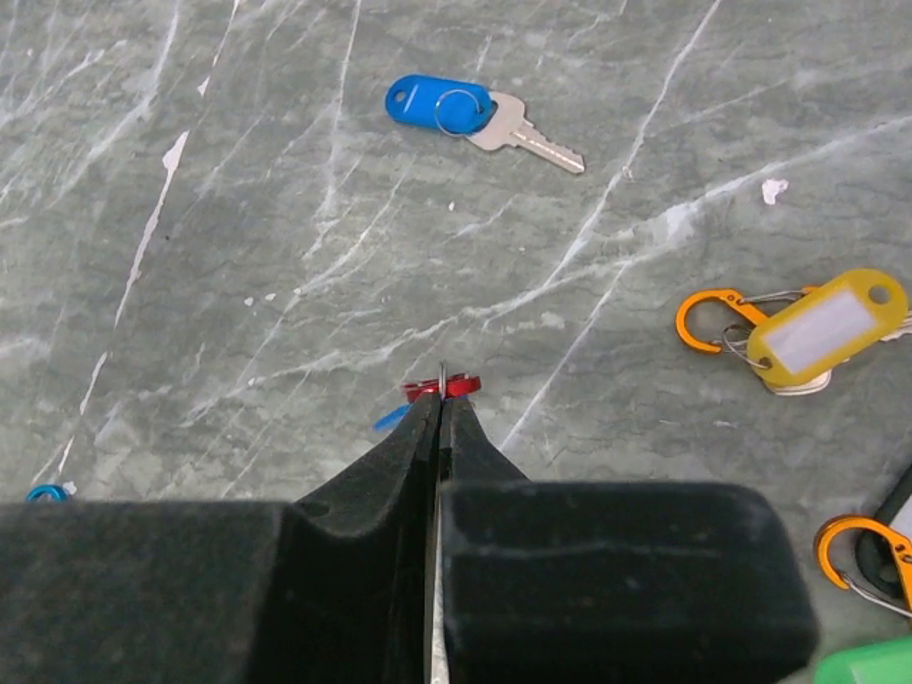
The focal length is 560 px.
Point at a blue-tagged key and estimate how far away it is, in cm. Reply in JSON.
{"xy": [458, 107], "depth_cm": 22.3}
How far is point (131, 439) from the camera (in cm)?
24.8
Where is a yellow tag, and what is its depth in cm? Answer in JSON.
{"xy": [850, 312], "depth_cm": 16.7}
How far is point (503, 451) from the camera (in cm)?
20.0
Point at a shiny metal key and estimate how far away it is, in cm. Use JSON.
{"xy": [508, 127], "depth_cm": 22.1}
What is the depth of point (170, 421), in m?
0.244
